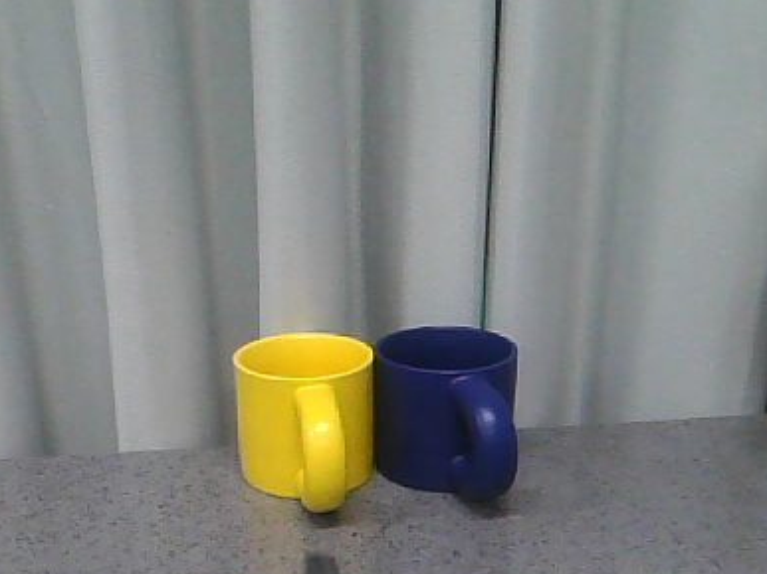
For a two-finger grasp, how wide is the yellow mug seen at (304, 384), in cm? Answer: 8.3 cm
